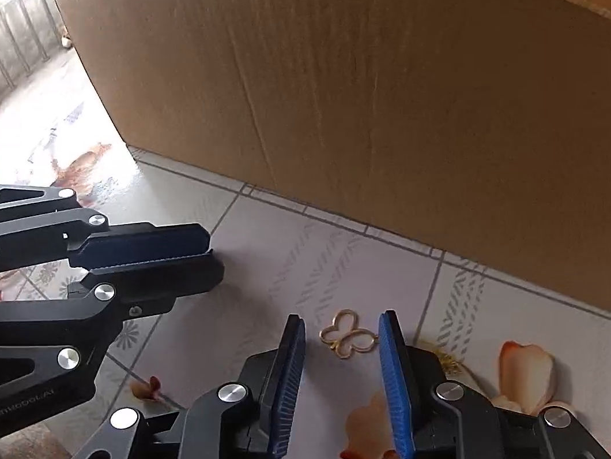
width of the gold open-outline butterfly pendant? Answer: 0.8 inches
Compute the depth of the big open cardboard box in camera coordinates. Answer: 3.9 inches
Not the pixel distance, the real one: how far is the big open cardboard box near (449, 120) from the gold open-outline butterfly pendant near (349, 336)? Answer: 3.7 inches
